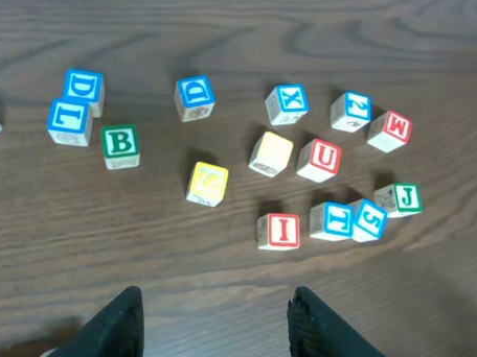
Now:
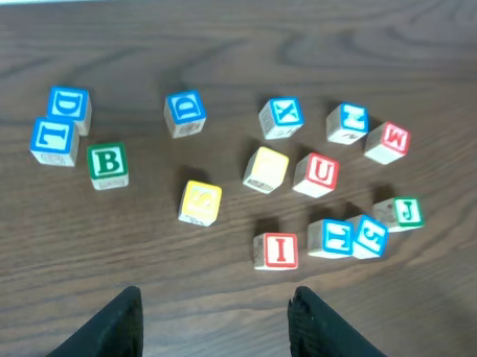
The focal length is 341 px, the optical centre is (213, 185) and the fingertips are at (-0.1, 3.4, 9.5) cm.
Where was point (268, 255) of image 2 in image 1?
[272, 235]
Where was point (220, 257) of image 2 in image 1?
[225, 236]
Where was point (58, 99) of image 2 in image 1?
[73, 81]
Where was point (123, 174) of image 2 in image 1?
[135, 154]
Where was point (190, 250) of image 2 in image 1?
[197, 228]
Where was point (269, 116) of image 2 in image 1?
[275, 102]
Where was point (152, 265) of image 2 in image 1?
[160, 242]
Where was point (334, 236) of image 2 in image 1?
[335, 218]
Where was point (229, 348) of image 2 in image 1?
[232, 321]
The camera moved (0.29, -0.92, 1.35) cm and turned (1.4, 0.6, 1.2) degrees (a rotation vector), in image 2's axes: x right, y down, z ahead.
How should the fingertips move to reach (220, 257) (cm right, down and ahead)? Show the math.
In image 1: (225, 236)
Lens distortion: small
Without the rotation = (225, 236) rotated by (-1.4, -0.6, -1.2) degrees = (223, 244)
Shift in y = 244 - 257 = -13 px
Pixels from centre = 244 - 185 = 59 px
Depth = (focal length * move down - pixels from centre * move ahead) / shift = (341 * (-0.92) - 59 * 1.35) / (-13) = (-313.72 - 79.65) / (-13) = -393.37 / (-13) = 30.3 cm
Right of the camera = (x - centre x) * depth / focal length = (220 - 213) * 30.3 / 341 = 0.6 cm
Down from the camera = (y - centre y) * depth / focal length = (257 - 185) * 30.3 / 341 = 6.4 cm
From the fingertips = (right, down, depth) - fingertips = (0.6, 6.4, 30.3) - (-0.1, 3.4, 9.5) = (0.7, 3.0, 20.8) cm
Between the fingers? no
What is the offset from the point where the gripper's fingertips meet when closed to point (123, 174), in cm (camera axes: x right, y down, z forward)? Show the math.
In image 1: (135, 154)
Lens distortion: small
Without the rotation = (135, 154) rotated by (-1.4, -0.6, -1.2) degrees = (131, 164)
Shift in y = 164 - 174 = -10 px
Pixels from centre = 164 - 185 = -21 px
Depth = (focal length * move down - pixels from centre * move ahead) / shift = (341 * (-0.92) - (-21) * 1.35) / (-10) = (-313.72 - (-28.35)) / (-10) = -285.37 / (-10) = 28.5 cm
Right of the camera = (x - centre x) * depth / focal length = (123 - 213) * 28.5 / 341 = -7.5 cm
Down from the camera = (y - centre y) * depth / focal length = (174 - 185) * 28.5 / 341 = -0.9 cm
From the fingertips = (right, down, depth) - fingertips = (-7.5, -0.9, 28.5) - (-0.1, 3.4, 9.5) = (-7.4, -4.3, 19.0) cm
Between the fingers? no
